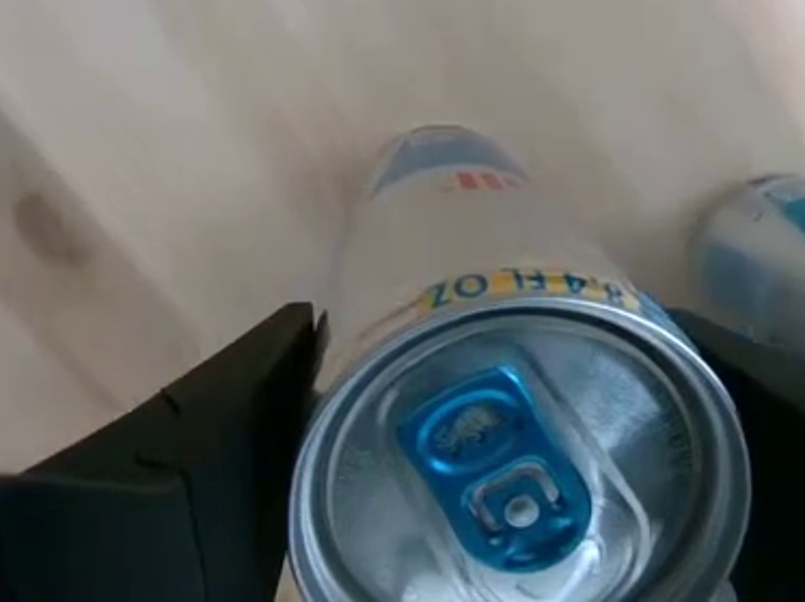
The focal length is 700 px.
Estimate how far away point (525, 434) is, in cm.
7.6
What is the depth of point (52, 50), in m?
0.206
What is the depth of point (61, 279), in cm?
26.2
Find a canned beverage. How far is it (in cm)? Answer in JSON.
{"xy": [523, 462], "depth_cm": 7.6}
